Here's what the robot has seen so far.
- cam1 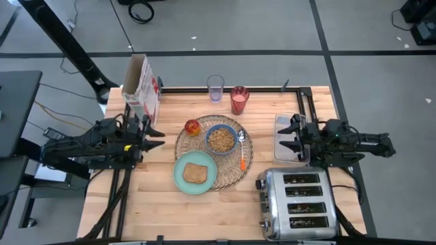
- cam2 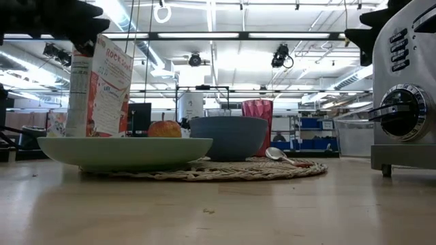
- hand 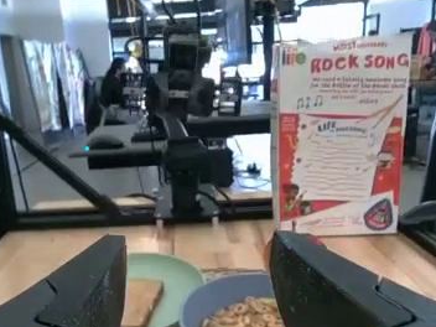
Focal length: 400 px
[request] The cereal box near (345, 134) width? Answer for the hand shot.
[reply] 203 mm
